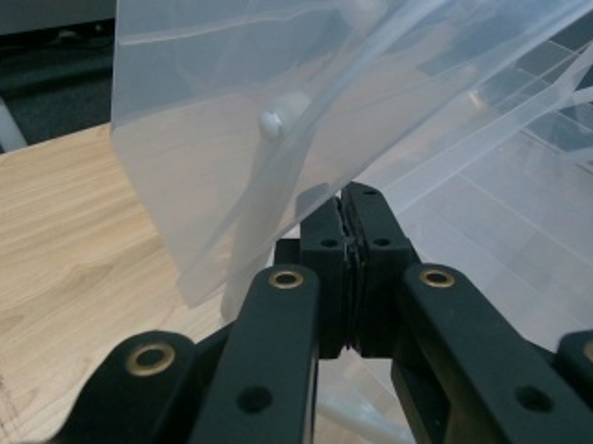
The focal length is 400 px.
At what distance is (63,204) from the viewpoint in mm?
360

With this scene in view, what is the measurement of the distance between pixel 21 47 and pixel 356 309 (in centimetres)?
216.3

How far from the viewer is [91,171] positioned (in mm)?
393

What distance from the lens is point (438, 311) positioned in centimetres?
6.5

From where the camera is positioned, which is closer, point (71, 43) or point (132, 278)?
point (132, 278)

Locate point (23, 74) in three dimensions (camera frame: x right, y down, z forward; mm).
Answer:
(-1074, -580, 1600)

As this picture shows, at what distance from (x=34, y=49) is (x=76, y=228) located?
183.8cm

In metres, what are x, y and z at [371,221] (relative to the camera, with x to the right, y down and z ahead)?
(0.017, 0.000, 0.092)

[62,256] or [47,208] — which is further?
[47,208]

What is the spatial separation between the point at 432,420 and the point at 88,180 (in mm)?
395

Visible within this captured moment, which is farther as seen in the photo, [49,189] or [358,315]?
[49,189]

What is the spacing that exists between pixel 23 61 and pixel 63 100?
34.2 cm

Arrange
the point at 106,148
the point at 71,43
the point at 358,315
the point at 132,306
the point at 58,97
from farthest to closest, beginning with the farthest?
the point at 71,43
the point at 58,97
the point at 106,148
the point at 132,306
the point at 358,315

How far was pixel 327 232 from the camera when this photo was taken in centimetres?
9.0

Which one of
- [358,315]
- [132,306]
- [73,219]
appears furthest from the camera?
[73,219]

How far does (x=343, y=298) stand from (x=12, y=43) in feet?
7.019

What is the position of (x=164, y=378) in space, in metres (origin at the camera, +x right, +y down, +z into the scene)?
(-0.018, 0.022, 0.056)

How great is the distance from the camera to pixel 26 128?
4.581ft

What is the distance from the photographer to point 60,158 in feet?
1.308

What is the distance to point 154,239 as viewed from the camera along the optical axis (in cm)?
34.6

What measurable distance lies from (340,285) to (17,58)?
81.90 inches

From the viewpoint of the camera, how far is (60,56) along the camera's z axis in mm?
1731

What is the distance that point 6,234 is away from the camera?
33.2 cm
